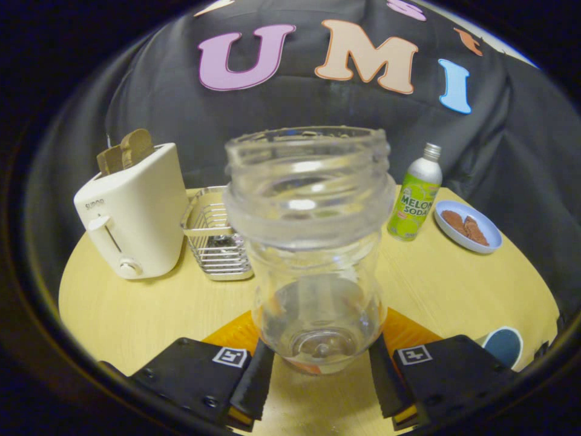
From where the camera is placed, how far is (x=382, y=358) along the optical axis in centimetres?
6.1

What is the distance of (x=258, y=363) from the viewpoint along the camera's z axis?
0.067 meters

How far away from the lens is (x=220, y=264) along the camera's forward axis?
8.96 inches

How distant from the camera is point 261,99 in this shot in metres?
0.480

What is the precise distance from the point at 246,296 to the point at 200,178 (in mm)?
522

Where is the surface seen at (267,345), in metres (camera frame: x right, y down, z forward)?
(-0.016, 0.077, 0.085)

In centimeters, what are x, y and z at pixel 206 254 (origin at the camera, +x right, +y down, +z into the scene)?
(-10.5, 4.9, 22.6)

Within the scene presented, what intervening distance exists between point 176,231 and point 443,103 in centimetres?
91.2

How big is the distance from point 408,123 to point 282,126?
0.423 meters

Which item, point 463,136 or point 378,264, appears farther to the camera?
point 463,136

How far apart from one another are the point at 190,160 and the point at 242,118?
221 mm

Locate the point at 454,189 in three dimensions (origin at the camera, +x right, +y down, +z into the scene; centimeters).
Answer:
(70.5, -15.5, 64.0)

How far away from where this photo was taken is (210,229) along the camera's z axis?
184 millimetres

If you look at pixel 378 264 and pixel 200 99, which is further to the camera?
pixel 200 99

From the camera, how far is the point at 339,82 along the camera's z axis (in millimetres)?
450

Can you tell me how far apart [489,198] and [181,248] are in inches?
48.18

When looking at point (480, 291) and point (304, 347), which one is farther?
point (480, 291)

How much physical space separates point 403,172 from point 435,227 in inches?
14.49

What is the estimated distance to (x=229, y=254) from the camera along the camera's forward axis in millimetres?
225

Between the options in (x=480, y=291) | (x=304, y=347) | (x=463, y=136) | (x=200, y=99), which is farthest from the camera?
(x=463, y=136)

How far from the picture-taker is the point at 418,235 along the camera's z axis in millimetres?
328

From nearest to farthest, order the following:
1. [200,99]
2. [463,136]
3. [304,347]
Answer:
[304,347], [200,99], [463,136]

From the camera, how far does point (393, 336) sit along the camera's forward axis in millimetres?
76
